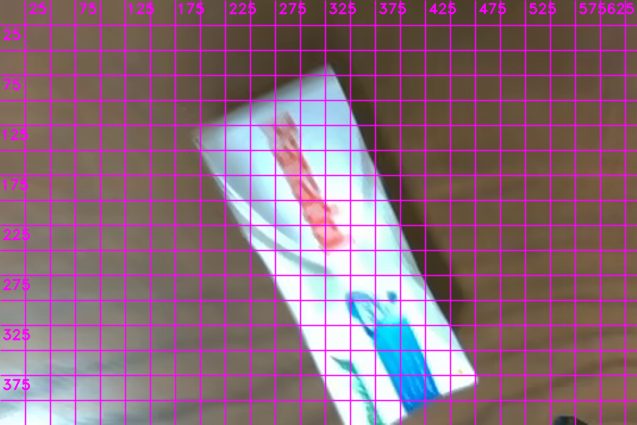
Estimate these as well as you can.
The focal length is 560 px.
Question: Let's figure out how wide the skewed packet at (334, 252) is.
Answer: 4.6 centimetres

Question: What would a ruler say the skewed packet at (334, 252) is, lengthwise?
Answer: 11.9 centimetres

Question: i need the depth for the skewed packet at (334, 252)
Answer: 18.7 centimetres

